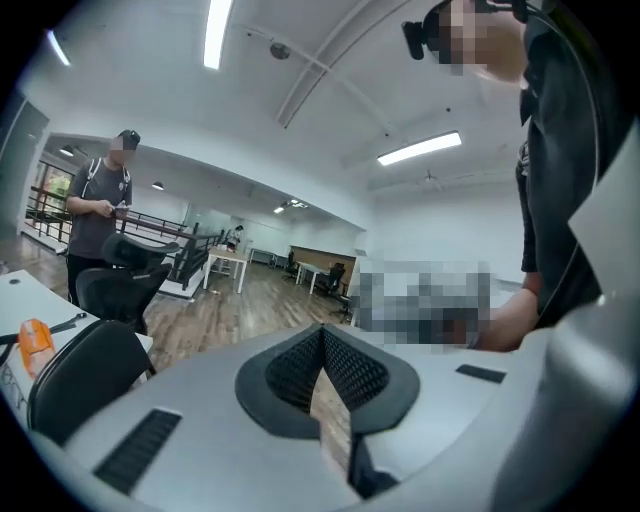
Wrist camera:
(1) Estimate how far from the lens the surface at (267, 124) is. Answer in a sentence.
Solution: In camera coordinates, the surface at (267, 124) has a depth of 2.21 m.
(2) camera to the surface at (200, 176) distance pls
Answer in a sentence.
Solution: The depth of the surface at (200, 176) is 4.72 m.
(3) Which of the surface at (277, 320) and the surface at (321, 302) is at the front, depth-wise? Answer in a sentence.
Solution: Out of the surface at (277, 320) and the surface at (321, 302), closest to the camera is the surface at (277, 320).
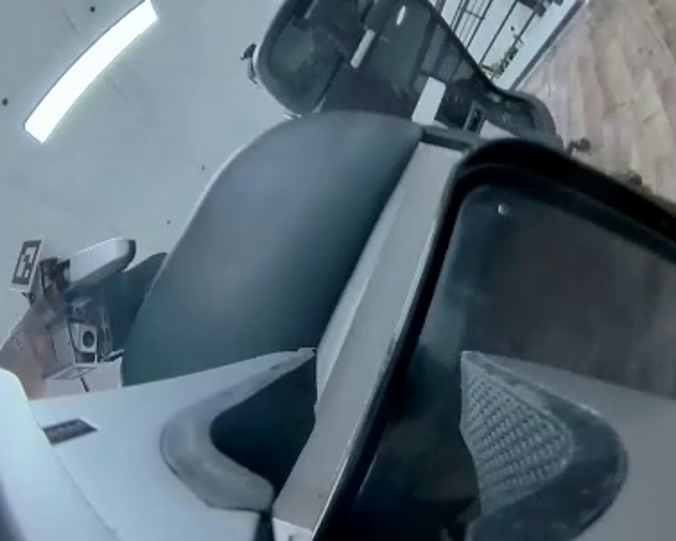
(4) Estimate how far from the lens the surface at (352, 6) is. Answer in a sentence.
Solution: In camera coordinates, the surface at (352, 6) has a depth of 0.40 m.
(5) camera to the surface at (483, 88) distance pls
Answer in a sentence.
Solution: The depth of the surface at (483, 88) is 0.58 m.
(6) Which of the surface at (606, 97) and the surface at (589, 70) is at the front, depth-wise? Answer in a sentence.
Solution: Out of the surface at (606, 97) and the surface at (589, 70), closest to the camera is the surface at (606, 97).
